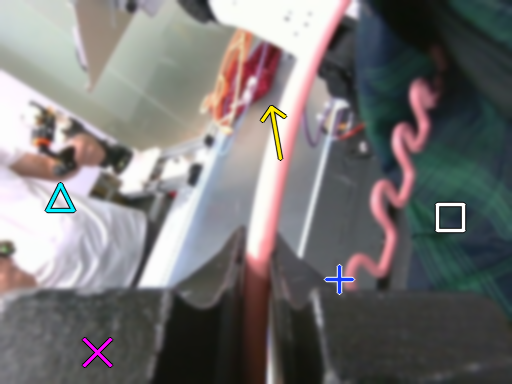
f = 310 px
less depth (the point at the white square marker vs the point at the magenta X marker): point at the magenta X marker
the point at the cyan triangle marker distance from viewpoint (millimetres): 1011
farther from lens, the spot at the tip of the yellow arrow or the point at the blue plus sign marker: spot at the tip of the yellow arrow
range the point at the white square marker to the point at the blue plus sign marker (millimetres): 162
